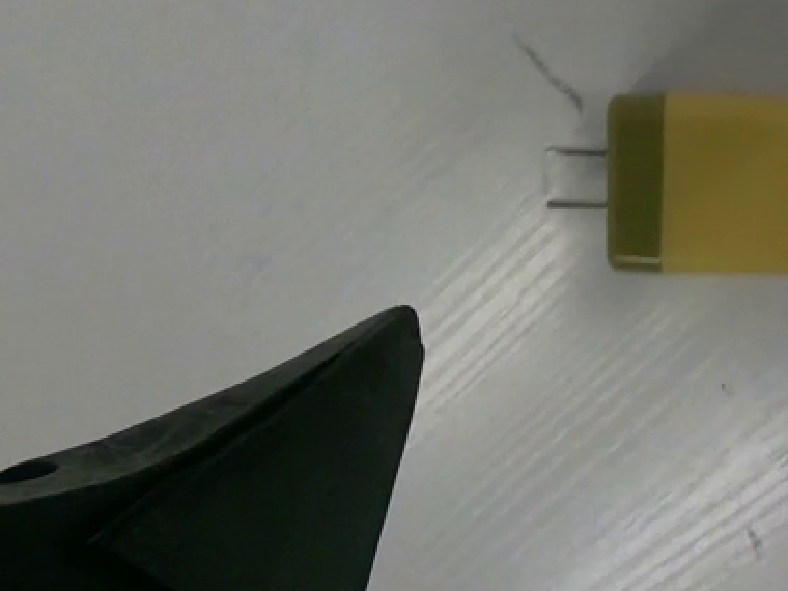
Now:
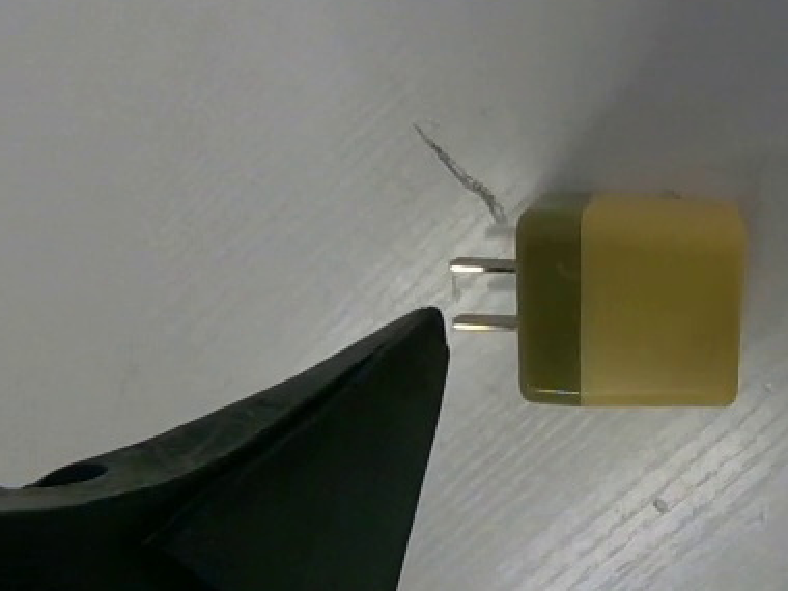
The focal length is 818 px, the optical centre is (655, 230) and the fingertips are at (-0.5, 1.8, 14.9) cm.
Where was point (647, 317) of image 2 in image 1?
[721, 193]
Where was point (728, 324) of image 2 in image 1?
out of view
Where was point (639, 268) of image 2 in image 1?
[715, 148]
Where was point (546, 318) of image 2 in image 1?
[631, 196]
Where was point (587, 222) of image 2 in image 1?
[669, 114]
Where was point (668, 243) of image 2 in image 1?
[741, 126]
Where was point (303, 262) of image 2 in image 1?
[412, 158]
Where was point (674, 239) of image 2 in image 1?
[747, 122]
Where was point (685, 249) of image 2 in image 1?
[756, 131]
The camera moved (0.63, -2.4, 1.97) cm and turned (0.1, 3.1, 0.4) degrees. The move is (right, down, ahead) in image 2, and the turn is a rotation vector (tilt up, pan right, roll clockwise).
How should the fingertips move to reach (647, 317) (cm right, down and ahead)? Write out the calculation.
Match in image 1: (721, 193)
Lens distortion: small
Corrected for the turn = (721, 193) rotated by (-0.1, -3.1, -0.4) degrees = (676, 194)
Parallax in y = 194 - 317 = -123 px
Pixels from centre = 194 - 230 = -36 px
Depth = (focal length · move down - pixels from centre · move ahead) / parallax = (818 · (-2.4) - (-36) · 1.97) / (-123) = (-1963.2 - (-70.92)) / (-123) = -1892.28 / (-123) = 15.4 cm
Right of the camera = (x - centre x) · depth / focal length = (647 - 655) · 15.4 / 818 = -0.2 cm
Down from the camera = (y - centre y) · depth / focal length = (317 - 230) · 15.4 / 818 = 1.6 cm
From the fingertips = (right, down, depth) - fingertips = (-0.2, 1.6, 15.4) - (-0.5, 1.8, 14.9) = (0.3, -0.2, 0.5) cm
Between the fingers? yes
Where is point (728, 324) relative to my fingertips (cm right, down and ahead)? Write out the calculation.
Match in image 1: out of view, so can't triangulate
Depth ≈ 15.6 cm
Right of the camera = (x - centre x) · depth / focal length = (728 - 655) · 15.6 / 818 = 1.4 cm
Down from the camera = (y - centre y) · depth / focal length = (324 - 230) · 15.6 / 818 = 1.8 cm
From the fingertips = (right, down, depth) - fingertips = (1.4, 1.8, 15.6) - (-0.5, 1.8, 14.9) = (1.9, 0.0, 0.7) cm
Between the fingers? yes
